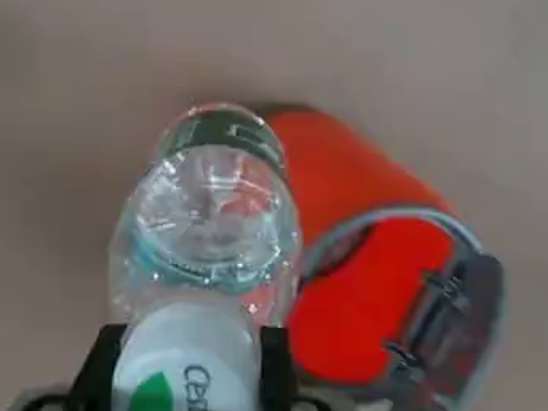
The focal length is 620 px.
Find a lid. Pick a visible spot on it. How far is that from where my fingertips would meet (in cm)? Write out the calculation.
Where the fingertips would meet: at (196, 358), depth ≈ 15.6 cm
Lid: at (186, 376), depth ≈ 12.3 cm
Ahead = object depth - fingertip depth = 12.3 - 15.6 = -3.3 cm
Right of the fingertips ≈ 0.0 cm
Down from the fingertips ≈ -0.7 cm
Total distance = √(ahead² + right² + down²) = √((-3.3)² + 0.0² + (-0.7)²) = 3.4 cm
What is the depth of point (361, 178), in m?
0.431
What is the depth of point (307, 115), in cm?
57.1
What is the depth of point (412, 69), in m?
0.605
